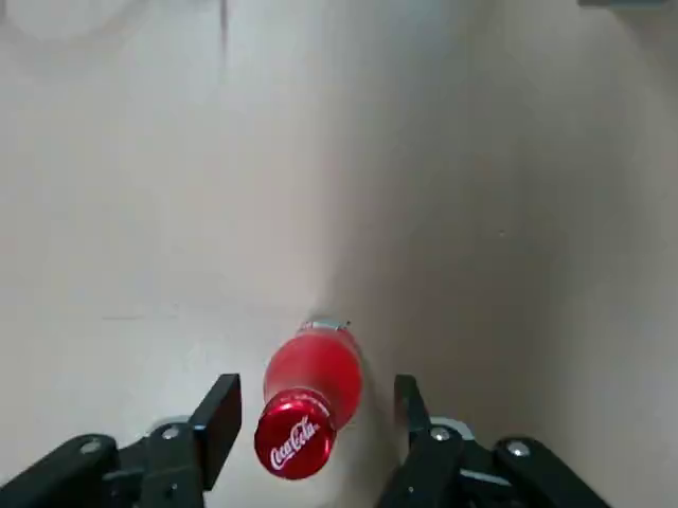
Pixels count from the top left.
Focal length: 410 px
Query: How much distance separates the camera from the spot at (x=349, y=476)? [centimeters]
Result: 31.5
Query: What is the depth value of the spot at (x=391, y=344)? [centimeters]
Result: 31.9
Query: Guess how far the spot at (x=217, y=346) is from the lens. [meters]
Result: 0.323
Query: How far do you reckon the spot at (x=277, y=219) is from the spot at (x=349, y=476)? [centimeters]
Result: 20.8
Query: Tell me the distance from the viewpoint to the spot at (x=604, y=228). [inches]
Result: 12.6
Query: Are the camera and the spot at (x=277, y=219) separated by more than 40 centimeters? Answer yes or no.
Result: no
